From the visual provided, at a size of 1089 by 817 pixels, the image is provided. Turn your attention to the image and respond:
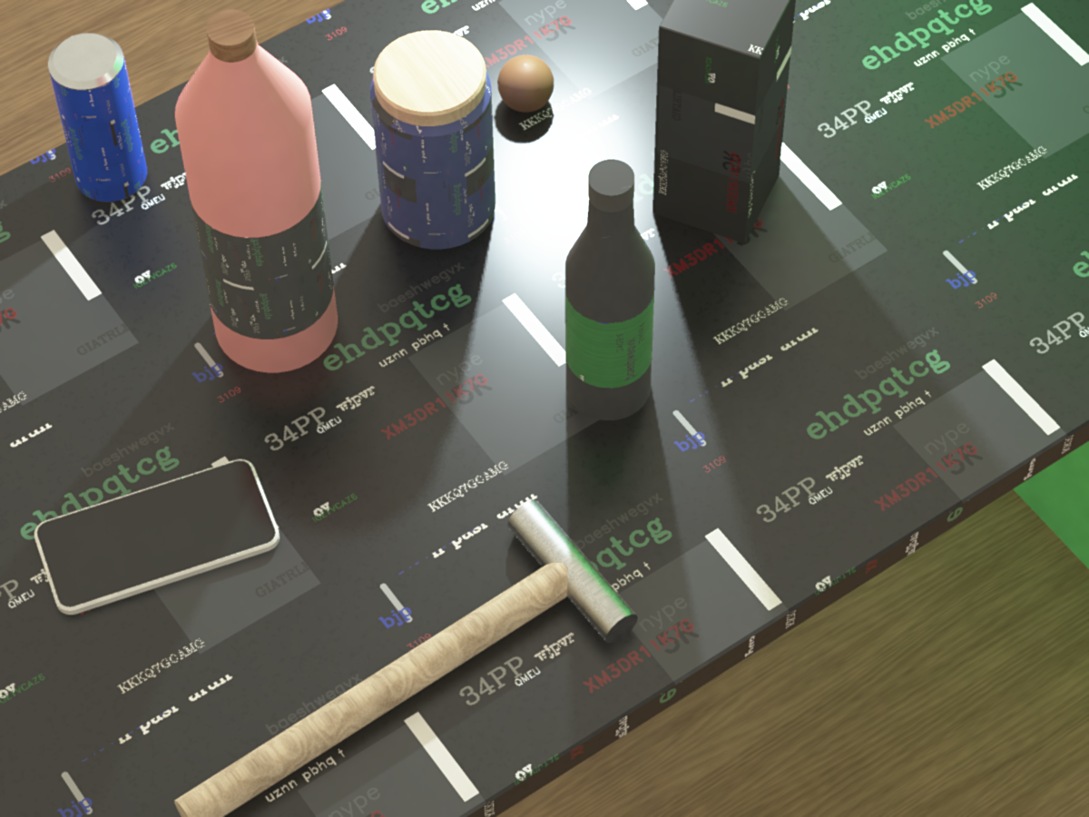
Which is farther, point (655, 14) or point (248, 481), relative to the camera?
point (655, 14)

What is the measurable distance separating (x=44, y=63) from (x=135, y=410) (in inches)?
51.37

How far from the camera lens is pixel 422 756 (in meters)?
1.75

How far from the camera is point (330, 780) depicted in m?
1.75

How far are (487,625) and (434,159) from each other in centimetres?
33.8

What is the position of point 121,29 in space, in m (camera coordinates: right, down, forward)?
(-0.490, -0.438, 3.149)

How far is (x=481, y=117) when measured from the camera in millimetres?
1889

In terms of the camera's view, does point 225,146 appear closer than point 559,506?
Yes

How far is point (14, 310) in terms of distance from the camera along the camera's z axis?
196.1 centimetres

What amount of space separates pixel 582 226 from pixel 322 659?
0.40 metres

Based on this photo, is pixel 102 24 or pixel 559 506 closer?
pixel 559 506

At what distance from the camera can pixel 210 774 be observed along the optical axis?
68.87 inches

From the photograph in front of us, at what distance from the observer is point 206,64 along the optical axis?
1718 mm

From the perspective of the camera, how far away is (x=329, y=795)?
1.74 meters

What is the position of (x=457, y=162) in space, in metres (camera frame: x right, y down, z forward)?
(-0.061, -0.172, 1.906)

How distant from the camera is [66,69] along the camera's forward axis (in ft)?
6.27

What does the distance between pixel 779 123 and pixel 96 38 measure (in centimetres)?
49.0
